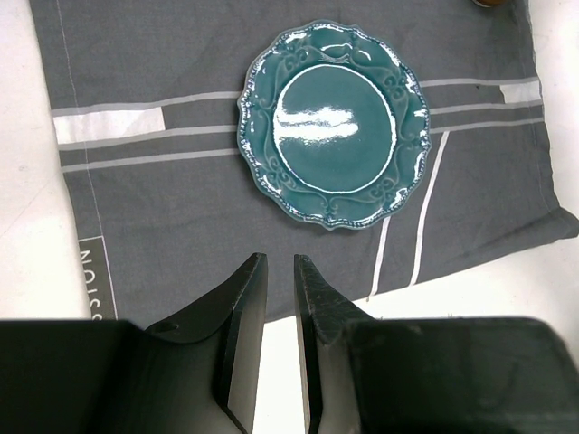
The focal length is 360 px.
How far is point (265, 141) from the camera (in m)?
0.335
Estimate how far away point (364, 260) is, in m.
0.372
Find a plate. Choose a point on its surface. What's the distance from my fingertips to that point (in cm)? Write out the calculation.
Where the fingertips would meet: at (278, 260), depth ≈ 14.9 cm
Plate: at (335, 140), depth ≈ 36.1 cm
Ahead = object depth − fingertip depth = 36.1 − 14.9 = 21.2 cm
Right of the fingertips ≈ 5.0 cm
Down from the fingertips ≈ -9.9 cm
Straight-line distance = √(ahead² + right² + down²) = √(21.2² + 5.0² + (-9.9)²) = 23.9 cm
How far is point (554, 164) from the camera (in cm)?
44.9
